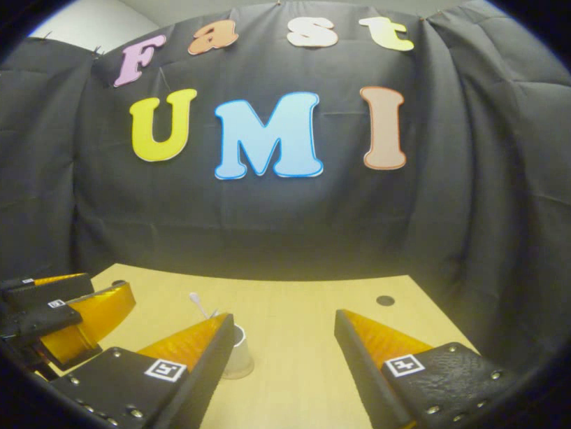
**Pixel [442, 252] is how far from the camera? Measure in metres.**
0.646 metres.

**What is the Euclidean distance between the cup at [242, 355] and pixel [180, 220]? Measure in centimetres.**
60.7 centimetres.

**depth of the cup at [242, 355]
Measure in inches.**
12.0 inches.

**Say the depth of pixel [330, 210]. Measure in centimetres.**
68.5 centimetres.

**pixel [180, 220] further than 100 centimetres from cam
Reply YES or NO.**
NO.

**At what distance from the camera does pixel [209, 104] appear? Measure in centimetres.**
68.4 centimetres.

